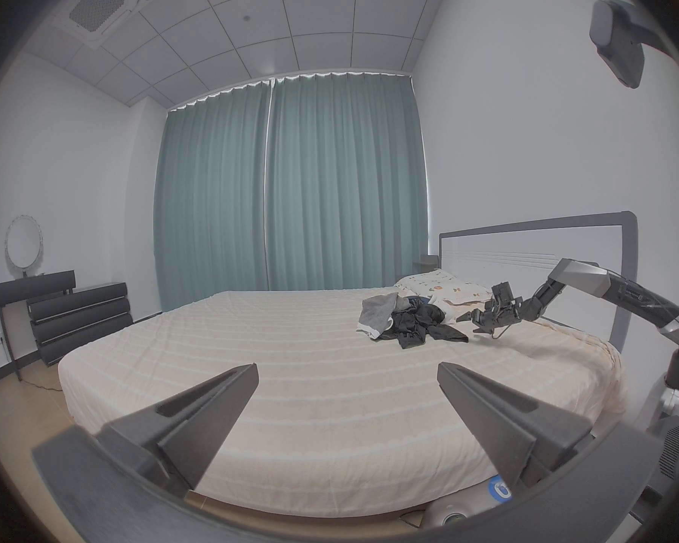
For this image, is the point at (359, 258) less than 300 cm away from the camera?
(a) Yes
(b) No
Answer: a
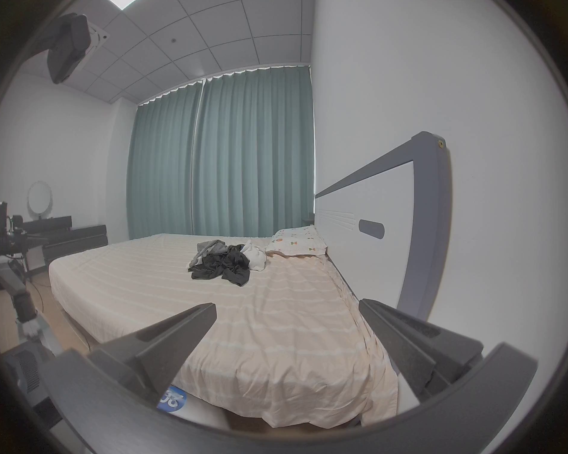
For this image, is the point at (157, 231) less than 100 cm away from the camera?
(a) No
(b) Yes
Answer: a
